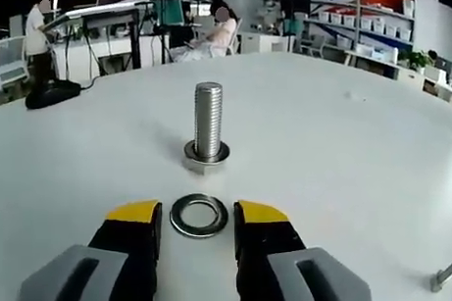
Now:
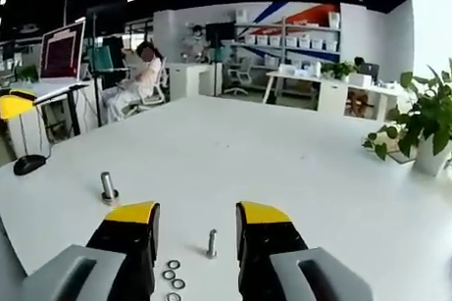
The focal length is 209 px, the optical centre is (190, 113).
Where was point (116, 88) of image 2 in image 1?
[184, 47]
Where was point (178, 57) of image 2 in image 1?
[249, 28]
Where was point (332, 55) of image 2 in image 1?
[405, 45]
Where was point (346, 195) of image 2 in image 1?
out of view
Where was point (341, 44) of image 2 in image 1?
[414, 35]
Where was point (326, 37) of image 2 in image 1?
[400, 25]
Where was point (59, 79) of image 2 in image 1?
[122, 2]
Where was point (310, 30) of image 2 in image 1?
[384, 15]
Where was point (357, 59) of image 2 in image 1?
[431, 52]
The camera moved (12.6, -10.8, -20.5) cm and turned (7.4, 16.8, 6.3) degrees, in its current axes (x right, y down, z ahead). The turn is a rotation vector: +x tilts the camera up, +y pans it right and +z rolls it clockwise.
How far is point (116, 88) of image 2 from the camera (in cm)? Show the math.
Same point in image 1: (184, 47)
Lens distortion: too large to triangulate
Depth: about 252.8 cm
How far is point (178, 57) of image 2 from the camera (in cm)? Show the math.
Same point in image 1: (249, 28)
Lens distortion: too large to triangulate
Depth: about 620.0 cm
